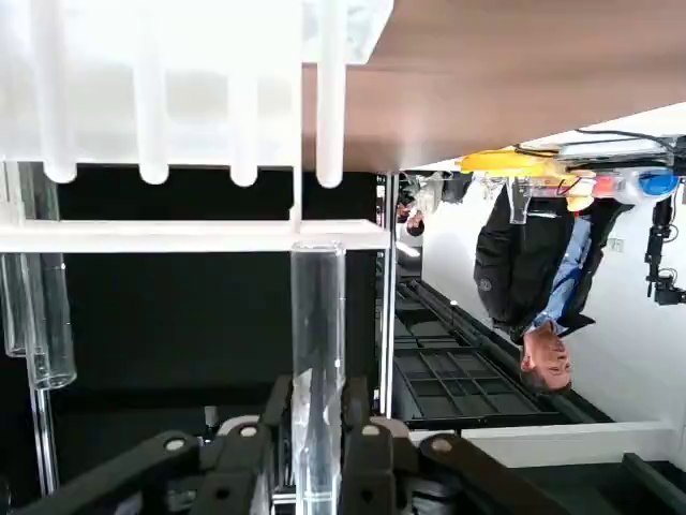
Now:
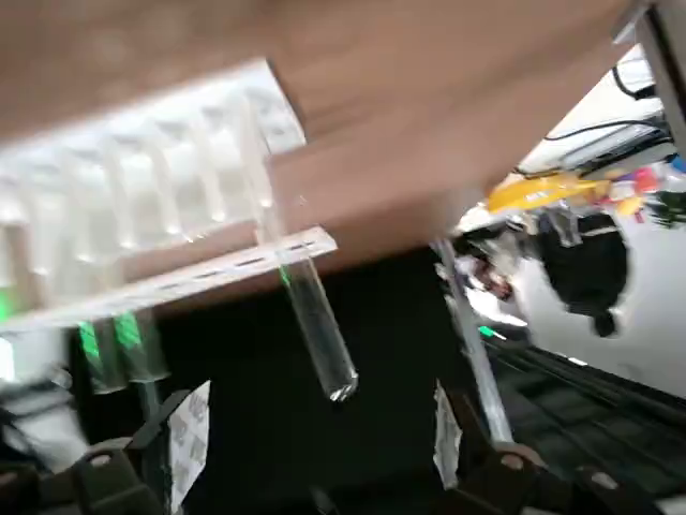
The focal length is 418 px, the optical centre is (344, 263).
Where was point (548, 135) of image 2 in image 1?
[580, 128]
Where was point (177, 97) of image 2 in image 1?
out of view
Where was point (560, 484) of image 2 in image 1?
on the gripper
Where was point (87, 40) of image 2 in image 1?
out of view
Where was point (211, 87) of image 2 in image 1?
out of view
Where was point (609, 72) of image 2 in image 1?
out of view
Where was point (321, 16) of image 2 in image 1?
out of view
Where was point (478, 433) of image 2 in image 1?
on the gripper
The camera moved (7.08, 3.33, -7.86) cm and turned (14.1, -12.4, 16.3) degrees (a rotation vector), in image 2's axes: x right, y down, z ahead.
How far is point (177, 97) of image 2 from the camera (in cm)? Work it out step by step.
In image 1: out of view, so can't triangulate
Estimated depth ≈ 22.1 cm
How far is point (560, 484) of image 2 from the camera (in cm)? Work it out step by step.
In image 1: it moves with the camera, so can't triangulate
Estimated depth ≈ 9.4 cm
